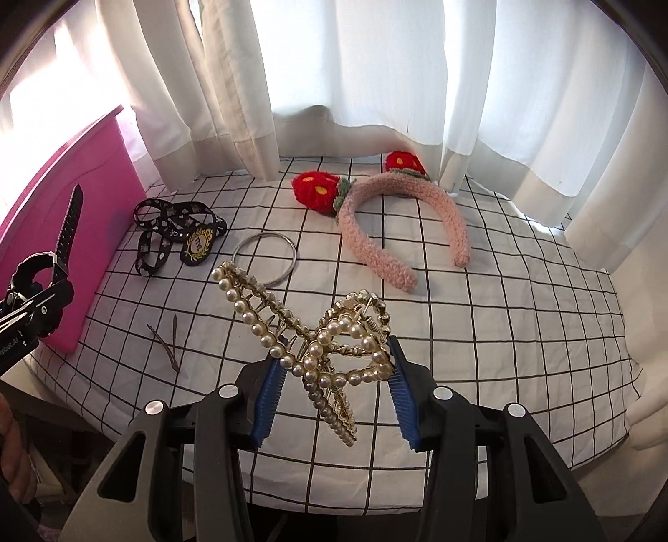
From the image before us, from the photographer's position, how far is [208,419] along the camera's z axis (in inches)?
2.38

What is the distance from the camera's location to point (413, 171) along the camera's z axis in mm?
291

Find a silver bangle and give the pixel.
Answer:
(265, 259)

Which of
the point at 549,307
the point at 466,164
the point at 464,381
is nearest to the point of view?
the point at 464,381

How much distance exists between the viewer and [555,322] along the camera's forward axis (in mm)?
220

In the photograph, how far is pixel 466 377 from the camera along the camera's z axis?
0.658 ft

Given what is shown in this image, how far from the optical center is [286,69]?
0.25m

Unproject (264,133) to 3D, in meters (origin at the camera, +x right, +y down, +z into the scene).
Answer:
(-0.092, -0.192, 0.280)

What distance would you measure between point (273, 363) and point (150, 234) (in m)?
0.32

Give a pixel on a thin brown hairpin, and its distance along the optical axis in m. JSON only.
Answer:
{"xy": [173, 362], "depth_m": 0.208}

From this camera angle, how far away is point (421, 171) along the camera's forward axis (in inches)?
12.23

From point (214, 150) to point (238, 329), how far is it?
11.14 inches

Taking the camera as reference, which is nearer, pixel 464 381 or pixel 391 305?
pixel 464 381

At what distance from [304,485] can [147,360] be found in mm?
198

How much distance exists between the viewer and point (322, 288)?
25.1 centimetres

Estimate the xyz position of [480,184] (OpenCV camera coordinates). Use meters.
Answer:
(0.229, -0.158, 0.340)

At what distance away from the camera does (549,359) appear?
199 mm

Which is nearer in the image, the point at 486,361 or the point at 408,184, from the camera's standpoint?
the point at 486,361

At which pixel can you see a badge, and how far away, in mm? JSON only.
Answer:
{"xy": [175, 234], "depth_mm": 293}

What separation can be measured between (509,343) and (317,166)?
0.34 m

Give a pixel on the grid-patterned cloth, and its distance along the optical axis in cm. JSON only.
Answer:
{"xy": [522, 313], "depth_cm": 22.8}
